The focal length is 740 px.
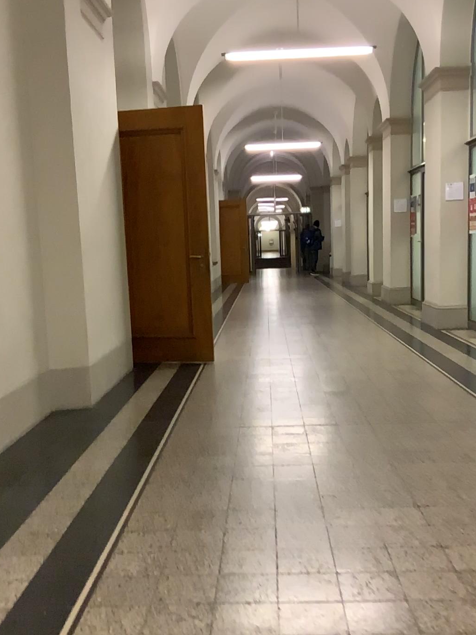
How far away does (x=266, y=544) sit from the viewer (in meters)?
2.74

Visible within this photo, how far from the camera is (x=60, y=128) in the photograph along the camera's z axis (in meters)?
5.03

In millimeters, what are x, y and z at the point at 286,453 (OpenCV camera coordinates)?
(257, 712, 3862)

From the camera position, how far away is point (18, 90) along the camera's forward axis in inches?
194

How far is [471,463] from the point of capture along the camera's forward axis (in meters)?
3.58

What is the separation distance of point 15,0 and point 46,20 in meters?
0.25

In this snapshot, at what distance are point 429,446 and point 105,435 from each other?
1.84m

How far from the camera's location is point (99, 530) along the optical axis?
2.92m

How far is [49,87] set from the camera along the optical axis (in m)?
5.02

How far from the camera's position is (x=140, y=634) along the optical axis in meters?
2.12

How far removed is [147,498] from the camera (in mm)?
3268

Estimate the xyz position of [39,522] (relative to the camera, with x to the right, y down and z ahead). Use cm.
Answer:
(-81, 84, 302)

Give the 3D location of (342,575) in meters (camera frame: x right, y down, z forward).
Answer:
(0.35, 0.86, 2.45)

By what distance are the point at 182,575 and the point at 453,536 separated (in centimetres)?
102

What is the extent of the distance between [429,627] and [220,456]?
6.12 feet

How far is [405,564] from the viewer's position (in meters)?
2.50
